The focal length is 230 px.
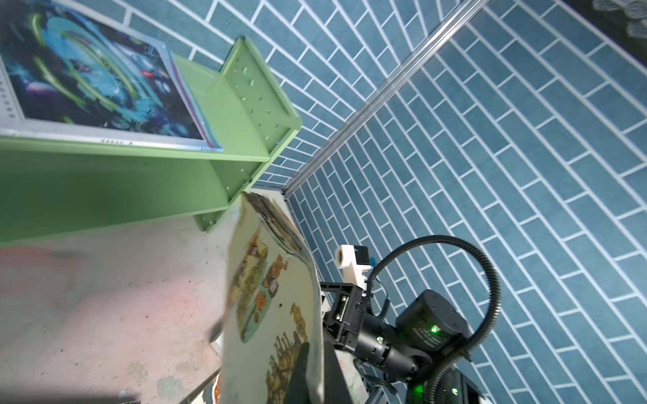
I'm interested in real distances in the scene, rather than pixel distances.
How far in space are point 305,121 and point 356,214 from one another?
1.062ft

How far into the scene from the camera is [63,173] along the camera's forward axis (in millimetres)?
308

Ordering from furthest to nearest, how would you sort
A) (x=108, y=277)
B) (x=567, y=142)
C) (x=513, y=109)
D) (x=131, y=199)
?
(x=513, y=109)
(x=567, y=142)
(x=108, y=277)
(x=131, y=199)

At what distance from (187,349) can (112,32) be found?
470 mm

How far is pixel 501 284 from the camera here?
54.1cm

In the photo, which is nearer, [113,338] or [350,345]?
[350,345]

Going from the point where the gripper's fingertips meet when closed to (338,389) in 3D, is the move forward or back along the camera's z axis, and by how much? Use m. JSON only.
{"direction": "back", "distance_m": 0.029}

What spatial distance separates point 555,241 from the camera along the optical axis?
0.485 metres

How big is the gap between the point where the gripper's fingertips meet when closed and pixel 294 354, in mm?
13

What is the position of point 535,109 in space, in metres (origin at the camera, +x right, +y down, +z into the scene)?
(0.486, -0.224, 0.502)

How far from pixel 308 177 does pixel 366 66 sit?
15.93 inches

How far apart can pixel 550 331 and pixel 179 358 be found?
0.760 m

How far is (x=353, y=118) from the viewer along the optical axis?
29.64 inches

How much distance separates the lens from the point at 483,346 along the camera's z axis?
1.849ft

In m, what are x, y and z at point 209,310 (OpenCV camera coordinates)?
(-0.226, 0.186, 0.479)

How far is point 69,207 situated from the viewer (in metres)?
0.296

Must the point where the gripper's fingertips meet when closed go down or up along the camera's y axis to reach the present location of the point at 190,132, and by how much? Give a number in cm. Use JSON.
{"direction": "up", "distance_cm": 15.5}

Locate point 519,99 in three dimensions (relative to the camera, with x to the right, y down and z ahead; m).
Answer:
(0.465, -0.251, 0.519)

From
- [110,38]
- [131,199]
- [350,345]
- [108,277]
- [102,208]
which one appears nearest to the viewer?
[350,345]

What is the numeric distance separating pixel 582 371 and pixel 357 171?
26.49 inches

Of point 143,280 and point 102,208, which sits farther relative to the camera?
point 143,280

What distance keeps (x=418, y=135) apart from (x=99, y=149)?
68.0 centimetres

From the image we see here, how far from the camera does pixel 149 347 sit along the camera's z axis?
0.383 m

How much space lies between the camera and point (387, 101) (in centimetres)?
70.5

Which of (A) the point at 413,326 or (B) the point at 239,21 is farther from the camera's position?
(B) the point at 239,21

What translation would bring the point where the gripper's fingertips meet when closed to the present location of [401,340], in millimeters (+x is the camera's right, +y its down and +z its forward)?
(106, 95, 187)

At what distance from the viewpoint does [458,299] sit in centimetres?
59.6
